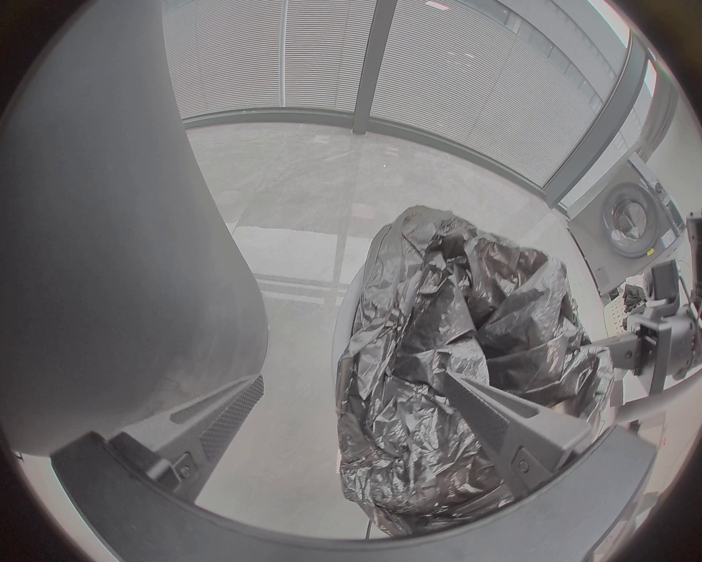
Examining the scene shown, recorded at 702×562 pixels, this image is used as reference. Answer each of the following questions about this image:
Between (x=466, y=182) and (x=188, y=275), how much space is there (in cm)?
100.6

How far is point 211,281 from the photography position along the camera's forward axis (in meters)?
0.12

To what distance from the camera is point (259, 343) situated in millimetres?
250

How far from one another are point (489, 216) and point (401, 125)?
2.186 ft

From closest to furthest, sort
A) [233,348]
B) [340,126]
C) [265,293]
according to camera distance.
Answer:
[233,348], [265,293], [340,126]

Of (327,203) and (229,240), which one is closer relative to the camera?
(229,240)

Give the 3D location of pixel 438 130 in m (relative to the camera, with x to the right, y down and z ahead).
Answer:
(0.489, -0.851, 0.831)

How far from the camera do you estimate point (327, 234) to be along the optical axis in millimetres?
462

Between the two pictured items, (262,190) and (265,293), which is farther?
(262,190)

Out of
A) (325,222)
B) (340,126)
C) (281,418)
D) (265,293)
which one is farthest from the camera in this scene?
(340,126)

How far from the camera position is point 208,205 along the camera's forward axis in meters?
0.13

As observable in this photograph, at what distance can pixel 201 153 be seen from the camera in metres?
0.58

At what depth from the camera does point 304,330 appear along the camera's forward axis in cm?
34.5

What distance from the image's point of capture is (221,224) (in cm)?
16.2

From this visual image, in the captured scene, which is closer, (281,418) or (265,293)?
(281,418)

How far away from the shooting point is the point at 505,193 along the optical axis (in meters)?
0.79

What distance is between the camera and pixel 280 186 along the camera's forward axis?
0.52 metres

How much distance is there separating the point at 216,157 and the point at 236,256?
0.72 metres

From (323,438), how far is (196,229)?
0.36m

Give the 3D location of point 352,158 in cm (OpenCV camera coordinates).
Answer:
(0.4, -47.8, 65.6)

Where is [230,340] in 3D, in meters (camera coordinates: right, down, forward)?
(-0.115, 0.057, 0.157)

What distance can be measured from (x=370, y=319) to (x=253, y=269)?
36.7 cm

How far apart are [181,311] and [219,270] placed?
56 mm
